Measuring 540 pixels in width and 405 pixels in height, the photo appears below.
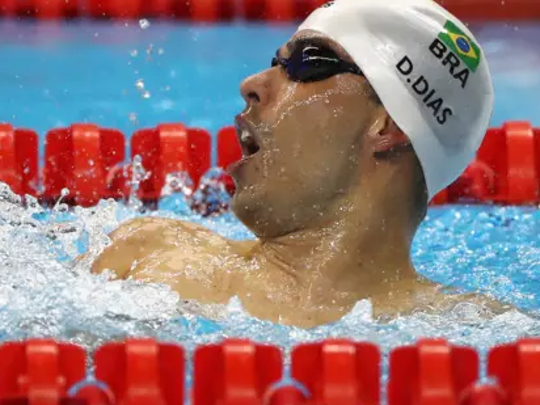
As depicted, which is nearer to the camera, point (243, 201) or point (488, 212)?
point (243, 201)

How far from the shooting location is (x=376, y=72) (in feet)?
19.3

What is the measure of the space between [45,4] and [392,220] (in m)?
7.43

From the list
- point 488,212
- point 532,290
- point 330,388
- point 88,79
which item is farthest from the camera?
point 88,79

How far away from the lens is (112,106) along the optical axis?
10.6 m

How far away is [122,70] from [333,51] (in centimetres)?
567

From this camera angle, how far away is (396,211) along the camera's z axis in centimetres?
591

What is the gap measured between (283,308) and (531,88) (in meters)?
5.54

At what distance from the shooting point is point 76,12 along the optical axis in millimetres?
13210

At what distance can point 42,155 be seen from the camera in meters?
9.51

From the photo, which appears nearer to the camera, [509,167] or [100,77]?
[509,167]

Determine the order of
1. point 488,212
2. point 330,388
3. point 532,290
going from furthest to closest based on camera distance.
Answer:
point 488,212, point 532,290, point 330,388

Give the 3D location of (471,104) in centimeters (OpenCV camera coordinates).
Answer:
(36, -18, 593)

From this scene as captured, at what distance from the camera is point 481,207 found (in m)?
8.62

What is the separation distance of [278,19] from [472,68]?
7.23 meters

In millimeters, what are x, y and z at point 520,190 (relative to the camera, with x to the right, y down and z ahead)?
(666, -31, 8738)

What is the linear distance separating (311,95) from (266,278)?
381 mm

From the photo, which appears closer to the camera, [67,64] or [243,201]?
[243,201]

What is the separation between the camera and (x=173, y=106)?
10578 millimetres

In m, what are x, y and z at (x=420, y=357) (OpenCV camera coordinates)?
(0.26, 0.26, 5.64)

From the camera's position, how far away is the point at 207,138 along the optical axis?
346 inches

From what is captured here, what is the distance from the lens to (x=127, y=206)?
8503 mm

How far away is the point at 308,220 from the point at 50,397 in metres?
0.64
